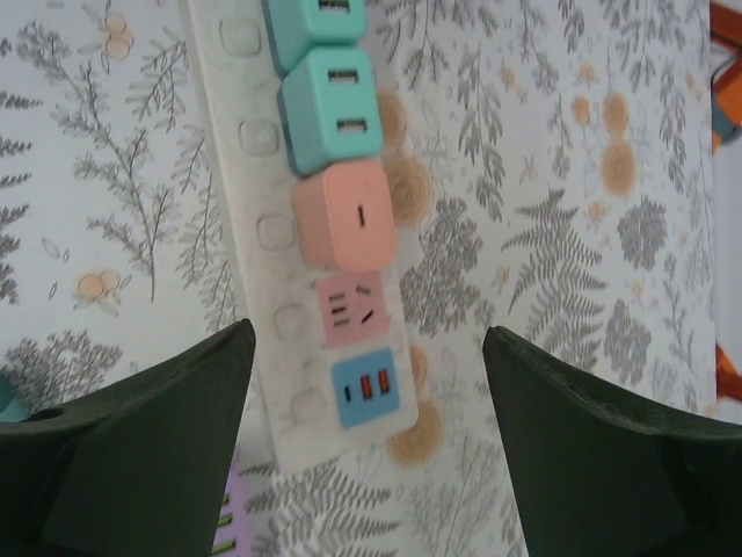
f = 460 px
(1) Scanning upward from the bottom edge of the image, which of the pink plug near [344, 216] or the teal plug near [331, 110] do you hit first?
Solution: the pink plug
(2) To crop the teal plug near [331, 110] out of the photo while keeping the white power strip, which edge should you trim from: top or bottom?
Solution: top
